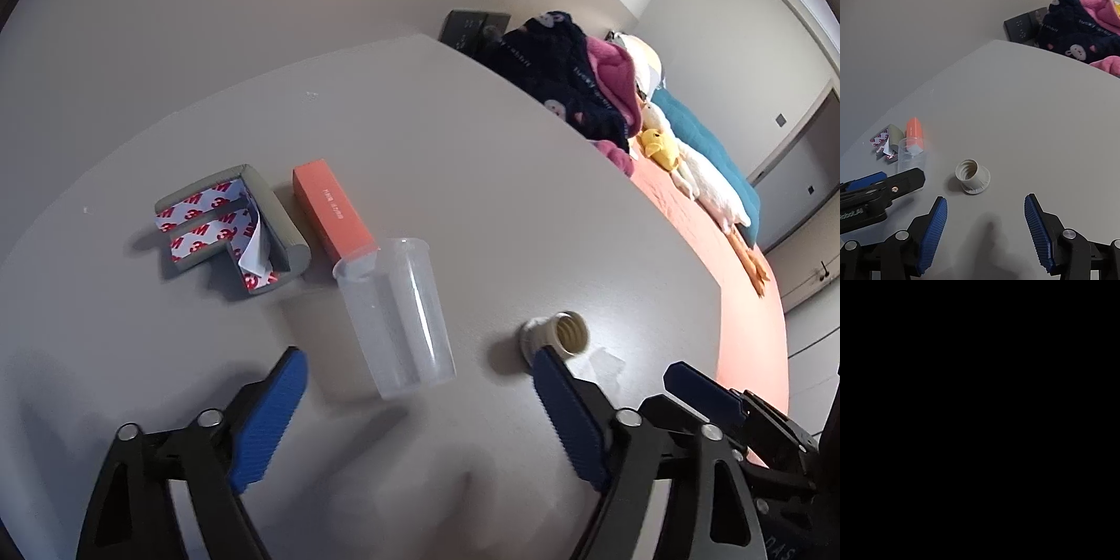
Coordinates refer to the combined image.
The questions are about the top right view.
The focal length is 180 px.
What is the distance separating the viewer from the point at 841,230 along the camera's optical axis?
3.25 inches

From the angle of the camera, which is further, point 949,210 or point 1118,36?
point 1118,36

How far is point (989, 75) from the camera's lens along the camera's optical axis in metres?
0.313

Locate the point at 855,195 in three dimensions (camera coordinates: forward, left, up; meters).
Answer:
(0.098, 0.085, -0.035)

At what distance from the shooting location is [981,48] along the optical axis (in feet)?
1.346

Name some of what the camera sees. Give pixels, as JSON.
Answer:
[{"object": "socket", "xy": [972, 176]}]

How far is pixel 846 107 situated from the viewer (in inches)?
12.66

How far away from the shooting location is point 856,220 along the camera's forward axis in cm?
9.1

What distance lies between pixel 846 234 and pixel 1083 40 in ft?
1.992

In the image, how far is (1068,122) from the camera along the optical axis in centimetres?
19.4

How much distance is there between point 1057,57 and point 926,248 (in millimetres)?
337

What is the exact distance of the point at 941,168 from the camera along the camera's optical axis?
8.61 inches

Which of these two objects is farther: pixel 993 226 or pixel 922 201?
pixel 922 201

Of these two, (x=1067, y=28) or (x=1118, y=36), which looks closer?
(x=1118, y=36)

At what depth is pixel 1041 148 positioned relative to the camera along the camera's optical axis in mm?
186

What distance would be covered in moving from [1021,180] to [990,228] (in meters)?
0.056

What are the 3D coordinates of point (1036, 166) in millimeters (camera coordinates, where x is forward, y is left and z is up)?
(175, -57, -26)

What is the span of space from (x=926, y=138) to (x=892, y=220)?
128mm
